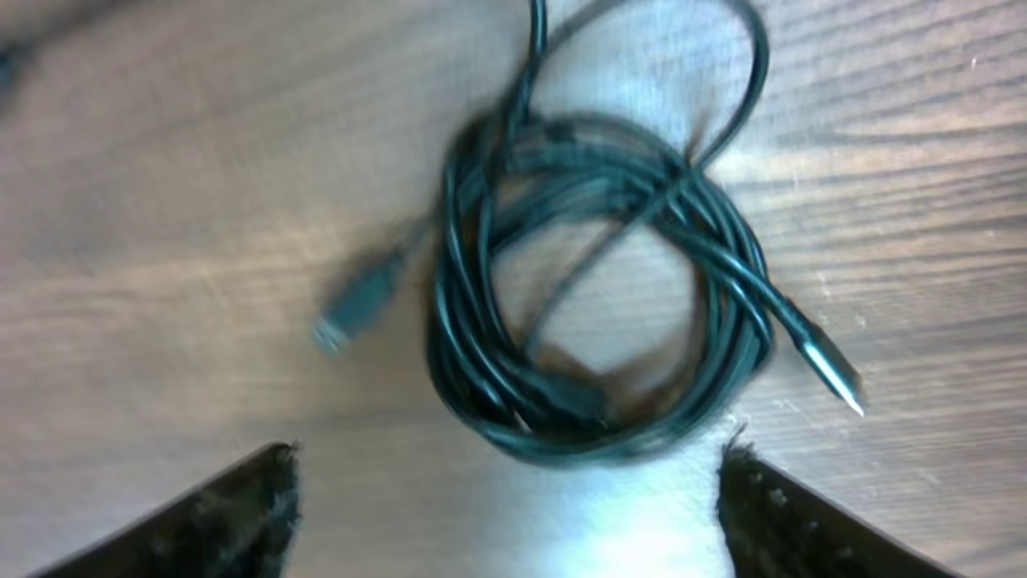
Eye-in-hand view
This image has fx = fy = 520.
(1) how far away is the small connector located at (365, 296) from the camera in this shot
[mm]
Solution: 189
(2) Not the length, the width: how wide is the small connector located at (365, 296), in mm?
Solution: 16
